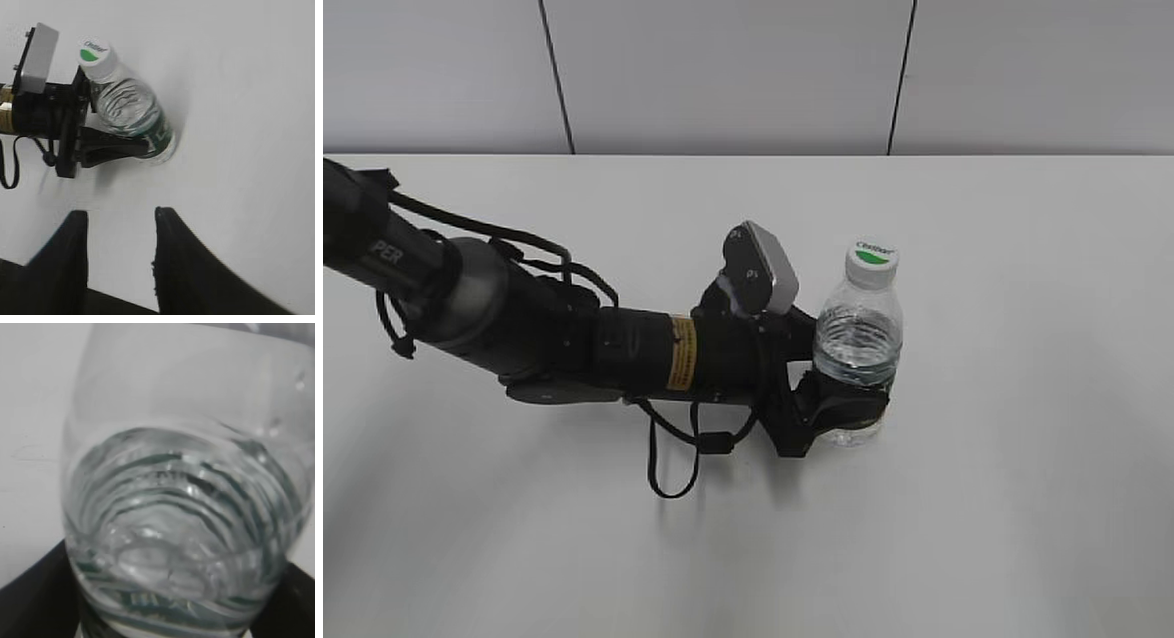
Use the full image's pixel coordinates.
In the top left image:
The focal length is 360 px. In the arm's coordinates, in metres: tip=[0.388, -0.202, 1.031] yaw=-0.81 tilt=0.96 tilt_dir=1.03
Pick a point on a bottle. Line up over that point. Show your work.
Bottle: pixel (134, 114)
Spot straight below the gripper: (217, 310)
Gap right in the picture ≈ -0.042 m
Gap up in the picture ≈ 0.164 m
Picture right, in the arm's axes = (cos(yaw), sin(yaw)) = (cos(-0.81), sin(-0.81)) = (0.689, -0.724)
Picture up, in the arm's axes = (-sin(yaw), cos(yaw)) = (0.724, 0.689)
Move = gap right × picture right + gap up × picture up = -0.042 × (0.689, -0.724) + 0.164 × (0.724, 0.689) = (0.090, 0.143) m
New position = tip + move = (0.388, -0.202) + (0.090, 0.143) = (0.478, -0.059) m
Length of the move = √(0.090² + 0.143²) = 0.169 m
Already lined up (within 0.02 m)? 0.169 ≥ 0.02, so no
